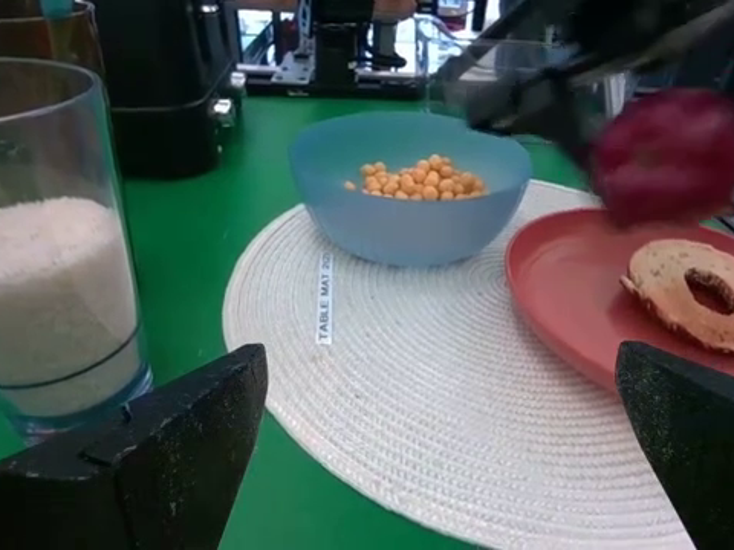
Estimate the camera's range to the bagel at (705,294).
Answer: 0.310 metres.
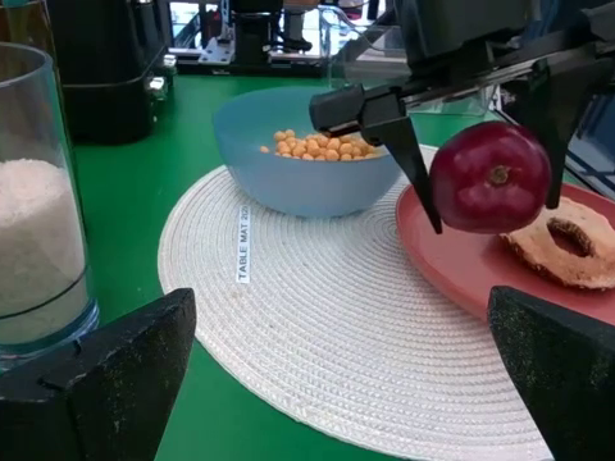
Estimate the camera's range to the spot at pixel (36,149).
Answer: 0.166 metres.
